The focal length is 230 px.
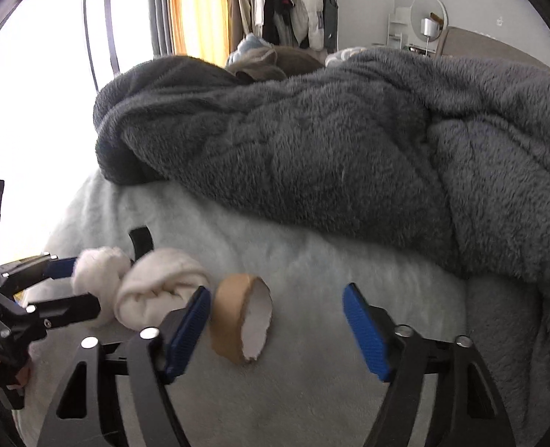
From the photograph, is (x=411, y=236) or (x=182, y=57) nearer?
(x=411, y=236)

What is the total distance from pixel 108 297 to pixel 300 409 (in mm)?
141

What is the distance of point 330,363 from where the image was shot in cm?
12.1

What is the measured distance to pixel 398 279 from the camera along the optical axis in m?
0.17

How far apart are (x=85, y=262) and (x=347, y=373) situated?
0.635ft

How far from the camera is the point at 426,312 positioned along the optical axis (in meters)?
0.14

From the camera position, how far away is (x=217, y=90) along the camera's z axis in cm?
25.6

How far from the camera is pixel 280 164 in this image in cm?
19.3

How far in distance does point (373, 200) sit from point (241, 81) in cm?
31.3

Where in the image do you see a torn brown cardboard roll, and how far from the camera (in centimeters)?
(240,317), 10.4 centimeters

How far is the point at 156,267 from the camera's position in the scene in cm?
13.2

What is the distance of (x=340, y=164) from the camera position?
0.580 ft

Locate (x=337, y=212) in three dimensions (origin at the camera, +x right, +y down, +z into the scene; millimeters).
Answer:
(52, -9, 186)

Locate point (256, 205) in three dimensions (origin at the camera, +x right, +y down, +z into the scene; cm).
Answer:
(-1.7, -1.7, 20.9)

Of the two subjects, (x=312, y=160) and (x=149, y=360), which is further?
(x=312, y=160)

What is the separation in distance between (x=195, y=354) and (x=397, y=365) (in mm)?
121

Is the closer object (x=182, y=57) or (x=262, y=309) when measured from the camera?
(x=262, y=309)

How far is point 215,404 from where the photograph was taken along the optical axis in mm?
100
